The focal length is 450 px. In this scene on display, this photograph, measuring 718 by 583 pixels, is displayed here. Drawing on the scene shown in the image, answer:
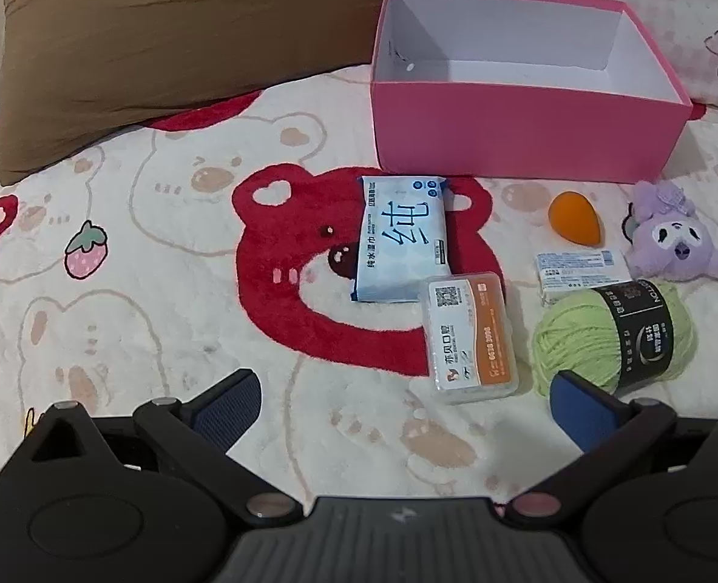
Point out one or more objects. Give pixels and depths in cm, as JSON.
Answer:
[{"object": "green yarn ball", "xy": [614, 340], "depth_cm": 24.8}, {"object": "bear-print blanket", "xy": [123, 289], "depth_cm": 39.6}, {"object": "small white carton", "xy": [581, 270], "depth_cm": 33.1}, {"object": "brown pillow", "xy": [183, 21], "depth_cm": 44.4}, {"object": "blue wet-wipe pack", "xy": [402, 239], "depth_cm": 36.4}, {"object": "empty pink box", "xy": [524, 137], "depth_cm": 35.7}]

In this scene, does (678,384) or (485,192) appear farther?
(485,192)

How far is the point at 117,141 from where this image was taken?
0.51 meters

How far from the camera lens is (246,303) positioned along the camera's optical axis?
14.54 inches

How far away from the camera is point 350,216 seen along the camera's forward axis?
40.2 centimetres

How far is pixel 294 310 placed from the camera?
14.14 inches

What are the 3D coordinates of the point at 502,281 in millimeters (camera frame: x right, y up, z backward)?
(117, 8, -359)

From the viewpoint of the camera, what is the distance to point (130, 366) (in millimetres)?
350

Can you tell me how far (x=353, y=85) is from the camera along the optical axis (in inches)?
19.42

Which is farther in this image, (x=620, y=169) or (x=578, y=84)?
(x=578, y=84)

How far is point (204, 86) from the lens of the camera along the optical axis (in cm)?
49.3

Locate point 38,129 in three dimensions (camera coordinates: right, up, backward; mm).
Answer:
(-445, 210, -475)

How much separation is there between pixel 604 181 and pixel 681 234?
0.346 feet

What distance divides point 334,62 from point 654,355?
0.47m

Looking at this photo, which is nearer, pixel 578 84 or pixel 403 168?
pixel 403 168

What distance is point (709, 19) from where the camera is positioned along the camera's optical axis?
35.7cm

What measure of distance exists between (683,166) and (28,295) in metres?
0.73

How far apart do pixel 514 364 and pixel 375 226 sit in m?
0.16
